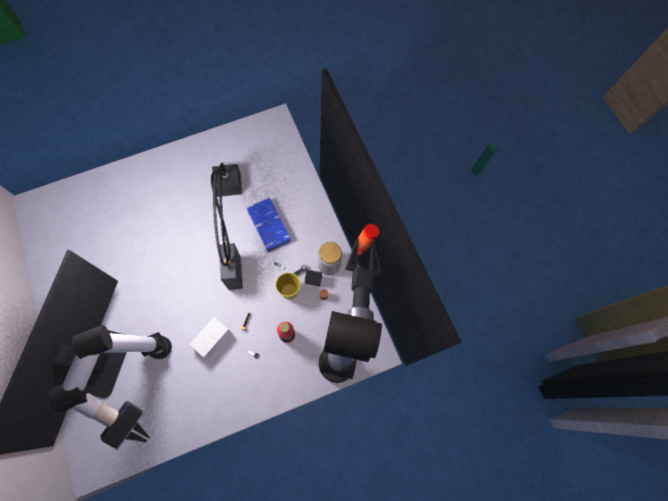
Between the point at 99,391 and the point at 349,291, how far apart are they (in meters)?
0.93

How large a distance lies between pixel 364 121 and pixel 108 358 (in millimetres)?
1951

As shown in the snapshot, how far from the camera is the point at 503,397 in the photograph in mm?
2350

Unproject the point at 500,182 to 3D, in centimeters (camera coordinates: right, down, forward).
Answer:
(95.2, -39.1, 272.7)

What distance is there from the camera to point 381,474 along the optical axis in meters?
2.21

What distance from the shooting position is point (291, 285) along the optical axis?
1.69m

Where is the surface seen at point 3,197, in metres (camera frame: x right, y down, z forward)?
(-1.245, -0.201, 1.688)

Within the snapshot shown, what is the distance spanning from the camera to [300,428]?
2260mm

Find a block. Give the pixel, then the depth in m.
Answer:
(313, 277), 1.646 m

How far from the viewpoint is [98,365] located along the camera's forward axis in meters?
1.52

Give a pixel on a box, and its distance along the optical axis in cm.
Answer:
(210, 338), 155.4 cm

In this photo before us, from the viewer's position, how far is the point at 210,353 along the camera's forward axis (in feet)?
5.16

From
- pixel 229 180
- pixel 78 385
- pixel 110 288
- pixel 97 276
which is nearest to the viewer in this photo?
pixel 78 385

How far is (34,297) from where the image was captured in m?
1.64

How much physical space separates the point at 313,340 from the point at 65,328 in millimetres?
786

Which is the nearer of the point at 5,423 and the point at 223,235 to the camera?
the point at 5,423

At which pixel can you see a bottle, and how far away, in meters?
(286, 332), 1.491 meters

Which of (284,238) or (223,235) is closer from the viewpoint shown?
(223,235)

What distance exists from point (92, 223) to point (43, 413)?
0.72 m

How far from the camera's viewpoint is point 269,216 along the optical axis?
173.4 cm
